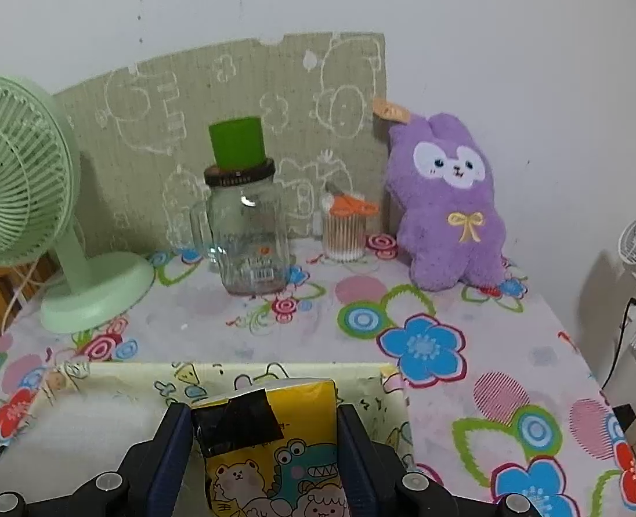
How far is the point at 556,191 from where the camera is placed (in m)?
0.49

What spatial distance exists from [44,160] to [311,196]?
339 mm

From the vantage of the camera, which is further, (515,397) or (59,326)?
(59,326)

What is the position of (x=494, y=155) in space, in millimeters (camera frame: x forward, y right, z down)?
(471, 262, -160)

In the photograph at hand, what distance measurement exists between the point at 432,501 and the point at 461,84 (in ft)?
1.63

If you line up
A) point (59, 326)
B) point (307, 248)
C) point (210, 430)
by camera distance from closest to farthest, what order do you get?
1. point (210, 430)
2. point (59, 326)
3. point (307, 248)

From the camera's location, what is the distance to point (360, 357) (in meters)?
0.30

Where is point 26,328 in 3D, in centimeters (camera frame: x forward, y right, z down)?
(35.5, -38.8, 7.8)

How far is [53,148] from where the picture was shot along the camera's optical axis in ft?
0.78

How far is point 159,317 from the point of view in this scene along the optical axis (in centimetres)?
36.5

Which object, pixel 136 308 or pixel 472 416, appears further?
pixel 136 308

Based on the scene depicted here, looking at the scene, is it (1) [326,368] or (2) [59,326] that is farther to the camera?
(2) [59,326]

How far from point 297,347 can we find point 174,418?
0.23m

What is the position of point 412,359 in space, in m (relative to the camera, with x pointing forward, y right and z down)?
(0.297, 0.084, 0.085)

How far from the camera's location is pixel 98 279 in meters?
0.41

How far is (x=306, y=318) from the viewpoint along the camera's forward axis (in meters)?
0.35

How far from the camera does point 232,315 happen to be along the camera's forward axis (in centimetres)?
36.2

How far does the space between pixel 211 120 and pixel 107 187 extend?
0.19m

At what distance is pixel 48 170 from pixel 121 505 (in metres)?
0.30

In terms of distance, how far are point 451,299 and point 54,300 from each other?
48.9cm

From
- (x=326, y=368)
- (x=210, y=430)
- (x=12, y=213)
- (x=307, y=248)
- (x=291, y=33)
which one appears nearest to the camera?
(x=210, y=430)

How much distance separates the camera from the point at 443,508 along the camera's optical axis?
0.06 meters

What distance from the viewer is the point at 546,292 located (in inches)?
23.09
